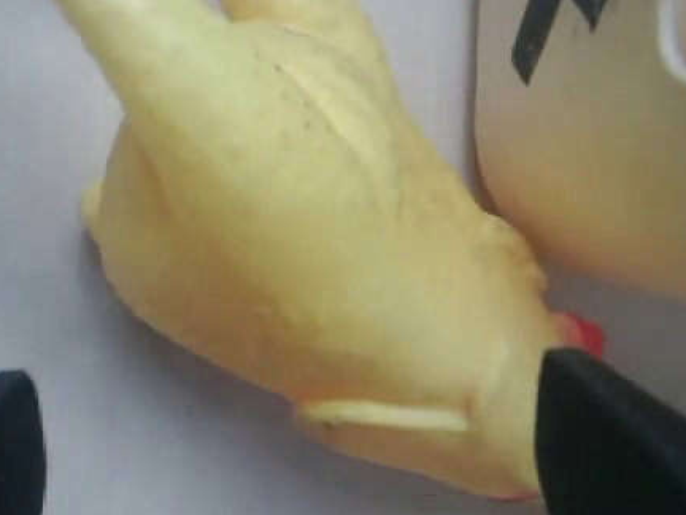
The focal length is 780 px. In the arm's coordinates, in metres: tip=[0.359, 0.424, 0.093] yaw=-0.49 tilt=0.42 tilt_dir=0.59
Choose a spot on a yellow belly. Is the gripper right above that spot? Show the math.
Yellow belly: at (300, 258)
Where the gripper would land: (244, 374)
Offset right in the image ≈ 0.006 m
Offset up in the image ≈ 0.026 m
Image right, in the arm's axes = (cos(yaw), sin(yaw)) = (cos(-0.49), sin(-0.49)) = (0.882, -0.471)
Image up, in the arm's axes = (-sin(yaw), cos(yaw)) = (0.471, 0.882)
Move = offset right * image right + offset up * image up = 0.006 * (0.882, -0.471) + 0.026 * (0.471, 0.882) = (0.018, 0.020) m
New position = tip + move = (0.359, 0.424) + (0.018, 0.020) = (0.377, 0.444) m
Length of the move = sqrt(0.018^2 + 0.020^2) = 0.027 m
Lined up (within 0.02 m)? 0.027 >= 0.02, so no
